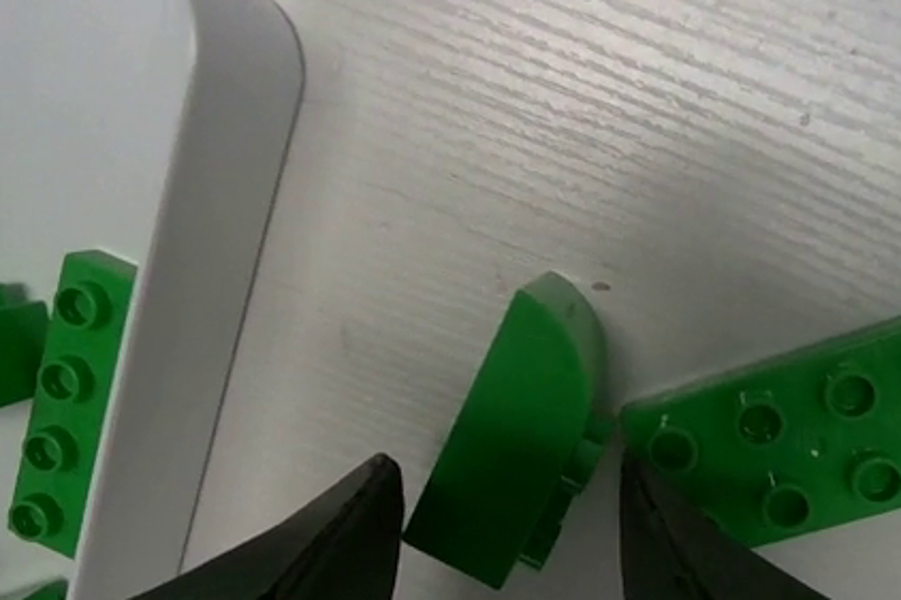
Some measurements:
The side of the image the small green studded plastic brick at column 878, row 419 must move toward to reach the white tray at column 77, row 88 is the left.
The way the white tray at column 77, row 88 must go, vertically in the frame, to land at the small green studded plastic brick at column 878, row 419 is down.
